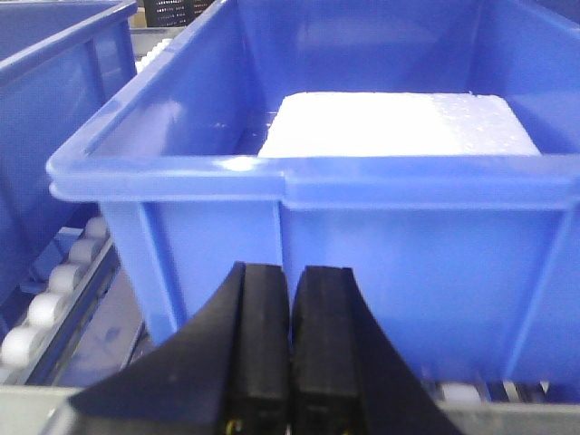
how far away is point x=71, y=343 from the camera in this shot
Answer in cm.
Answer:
33
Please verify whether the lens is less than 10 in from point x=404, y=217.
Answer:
Yes.
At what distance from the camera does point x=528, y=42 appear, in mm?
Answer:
446
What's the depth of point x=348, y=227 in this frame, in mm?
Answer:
220
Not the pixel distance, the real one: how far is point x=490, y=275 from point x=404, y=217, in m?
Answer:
0.06
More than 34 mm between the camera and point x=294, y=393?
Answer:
Yes.
